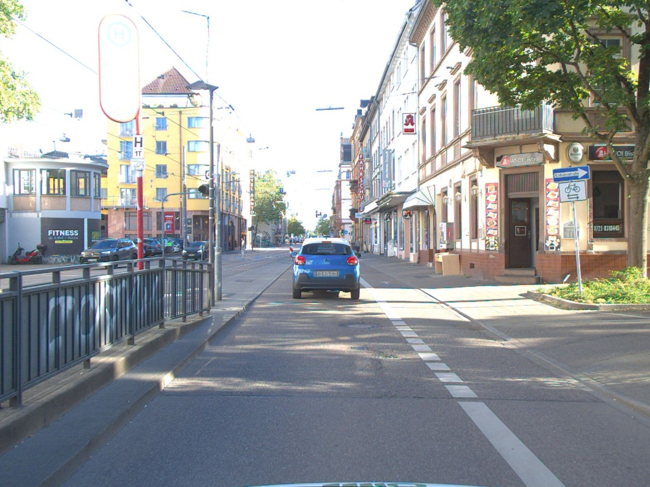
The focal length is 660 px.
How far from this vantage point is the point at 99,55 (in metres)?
8.67

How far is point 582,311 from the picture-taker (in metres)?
13.4

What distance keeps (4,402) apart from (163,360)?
3.24 metres

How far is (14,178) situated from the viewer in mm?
43241

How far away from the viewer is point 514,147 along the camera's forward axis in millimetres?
20634

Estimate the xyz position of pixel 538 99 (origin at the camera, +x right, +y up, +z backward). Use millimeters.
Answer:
(5657, 3645, -17253)

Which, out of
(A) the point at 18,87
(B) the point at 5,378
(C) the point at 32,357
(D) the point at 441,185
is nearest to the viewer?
(B) the point at 5,378

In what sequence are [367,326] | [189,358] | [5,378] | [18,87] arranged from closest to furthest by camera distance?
1. [5,378]
2. [189,358]
3. [367,326]
4. [18,87]

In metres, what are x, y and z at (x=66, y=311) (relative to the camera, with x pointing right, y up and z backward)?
(-2.23, -0.56, -5.71)

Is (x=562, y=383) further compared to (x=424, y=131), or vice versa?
(x=424, y=131)

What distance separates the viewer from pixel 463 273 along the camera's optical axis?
24662 mm

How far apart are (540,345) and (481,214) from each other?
12649mm

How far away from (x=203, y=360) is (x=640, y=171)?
12.2 m

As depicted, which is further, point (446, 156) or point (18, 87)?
point (18, 87)

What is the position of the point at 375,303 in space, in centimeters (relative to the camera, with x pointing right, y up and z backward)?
(120, -137, -1565)

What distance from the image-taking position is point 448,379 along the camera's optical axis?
7309 millimetres

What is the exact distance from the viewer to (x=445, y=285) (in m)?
20.3

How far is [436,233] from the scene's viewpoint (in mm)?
30401

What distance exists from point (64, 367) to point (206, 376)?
6.38ft

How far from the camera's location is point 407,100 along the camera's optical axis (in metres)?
40.7

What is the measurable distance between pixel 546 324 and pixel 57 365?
902 centimetres

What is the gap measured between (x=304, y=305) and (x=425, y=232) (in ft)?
68.3

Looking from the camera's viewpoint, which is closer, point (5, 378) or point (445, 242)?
point (5, 378)
